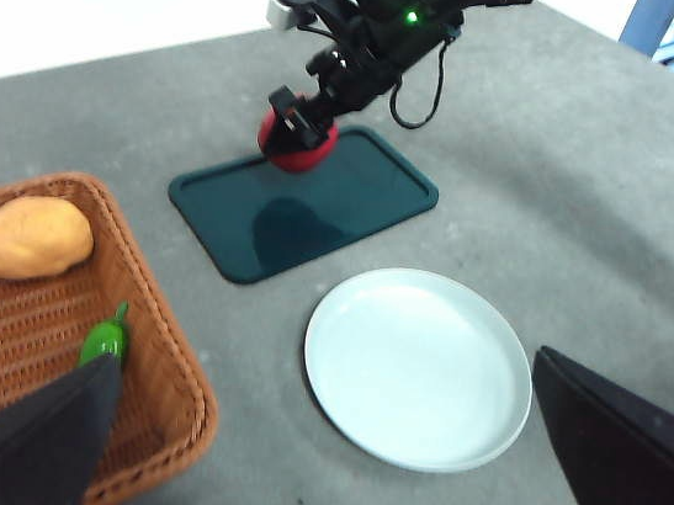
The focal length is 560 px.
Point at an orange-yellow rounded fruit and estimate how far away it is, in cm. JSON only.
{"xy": [25, 238], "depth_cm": 43.5}
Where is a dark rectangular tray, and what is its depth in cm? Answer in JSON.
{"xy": [301, 198], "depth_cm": 60.6}
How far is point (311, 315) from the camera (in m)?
0.499
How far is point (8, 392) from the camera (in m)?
0.404
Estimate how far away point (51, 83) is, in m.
0.708
